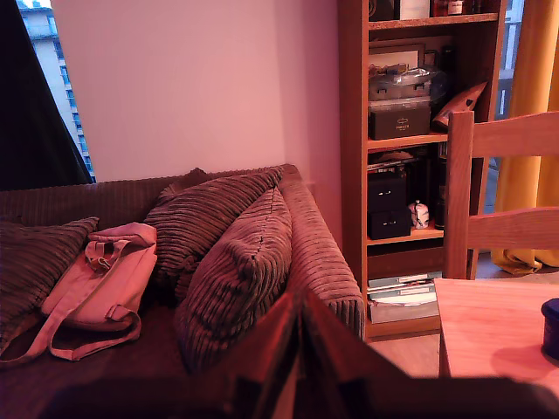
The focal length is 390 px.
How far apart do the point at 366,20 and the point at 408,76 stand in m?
0.25

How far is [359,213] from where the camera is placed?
129.3cm

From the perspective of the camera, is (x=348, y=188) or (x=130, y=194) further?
(x=348, y=188)

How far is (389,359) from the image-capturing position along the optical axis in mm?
1343

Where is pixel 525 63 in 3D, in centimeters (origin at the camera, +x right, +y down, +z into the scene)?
(73.6, -45.3, 119.6)

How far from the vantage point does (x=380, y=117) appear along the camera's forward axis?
1.23 m

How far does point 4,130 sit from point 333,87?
3.238 feet

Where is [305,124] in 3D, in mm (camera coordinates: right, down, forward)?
(78, -297, 1322)

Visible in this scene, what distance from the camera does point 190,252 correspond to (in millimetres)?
871

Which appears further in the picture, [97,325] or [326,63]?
[326,63]

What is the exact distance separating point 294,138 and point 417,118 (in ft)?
1.29

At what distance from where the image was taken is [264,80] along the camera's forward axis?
124.9 cm

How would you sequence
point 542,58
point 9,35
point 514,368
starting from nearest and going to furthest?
point 514,368 < point 9,35 < point 542,58

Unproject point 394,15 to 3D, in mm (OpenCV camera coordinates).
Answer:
(318, -560, 1122)

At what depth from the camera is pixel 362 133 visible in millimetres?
1171

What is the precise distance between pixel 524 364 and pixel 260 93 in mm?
1107

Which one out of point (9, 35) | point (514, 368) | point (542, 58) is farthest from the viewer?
point (542, 58)

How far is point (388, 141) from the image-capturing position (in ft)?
4.03

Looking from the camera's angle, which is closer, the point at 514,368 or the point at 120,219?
the point at 514,368

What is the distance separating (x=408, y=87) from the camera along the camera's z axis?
123.0 centimetres

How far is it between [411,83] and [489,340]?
3.454ft

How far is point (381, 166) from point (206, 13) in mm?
724

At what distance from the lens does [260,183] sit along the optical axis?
1041 millimetres
